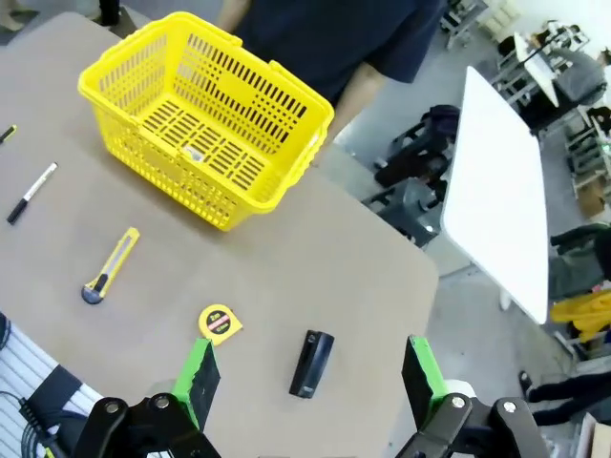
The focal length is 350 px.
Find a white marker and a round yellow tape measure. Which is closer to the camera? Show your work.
White marker: pixel (20, 207), depth ~ 43.9 cm
Round yellow tape measure: pixel (220, 323), depth ~ 52.0 cm
Compare the depths: 43.9 < 52.0
Answer: white marker
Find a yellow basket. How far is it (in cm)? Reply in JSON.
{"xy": [213, 123], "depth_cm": 66.3}
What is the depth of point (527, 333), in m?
2.400
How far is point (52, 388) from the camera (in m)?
0.476
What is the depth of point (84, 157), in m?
0.526
